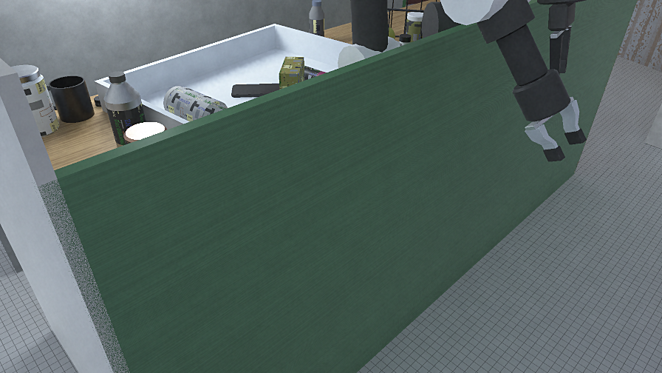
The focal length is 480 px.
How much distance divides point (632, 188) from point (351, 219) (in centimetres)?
170.3

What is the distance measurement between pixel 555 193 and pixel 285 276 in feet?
5.163

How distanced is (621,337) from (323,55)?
4.051 ft

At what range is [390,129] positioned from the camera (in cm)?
93.9

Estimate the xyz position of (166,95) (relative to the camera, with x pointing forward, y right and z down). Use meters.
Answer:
(1.078, -0.369, -0.205)

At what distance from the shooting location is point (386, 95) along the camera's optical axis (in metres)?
0.882

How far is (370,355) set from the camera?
4.458ft

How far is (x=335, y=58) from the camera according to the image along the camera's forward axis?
139.5 centimetres

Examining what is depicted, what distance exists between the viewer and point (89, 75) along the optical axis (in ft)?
5.013

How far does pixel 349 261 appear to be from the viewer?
1.046 metres

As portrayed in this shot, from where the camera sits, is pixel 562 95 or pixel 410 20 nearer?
pixel 562 95

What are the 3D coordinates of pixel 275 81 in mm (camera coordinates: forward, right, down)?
(1312, -151, -288)

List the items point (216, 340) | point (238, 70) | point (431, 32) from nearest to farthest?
point (216, 340)
point (431, 32)
point (238, 70)

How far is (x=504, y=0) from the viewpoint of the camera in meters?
0.626

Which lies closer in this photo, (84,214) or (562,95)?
(84,214)

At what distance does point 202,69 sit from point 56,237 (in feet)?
2.840

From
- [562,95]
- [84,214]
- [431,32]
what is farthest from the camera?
[431,32]

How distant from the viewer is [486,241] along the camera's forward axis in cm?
168.1

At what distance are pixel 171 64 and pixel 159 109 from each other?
30.1 centimetres

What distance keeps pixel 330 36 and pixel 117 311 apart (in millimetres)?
1239

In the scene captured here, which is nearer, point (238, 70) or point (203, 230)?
point (203, 230)

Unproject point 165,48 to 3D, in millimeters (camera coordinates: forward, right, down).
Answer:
(1671, -578, -480)

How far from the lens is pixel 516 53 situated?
659 millimetres
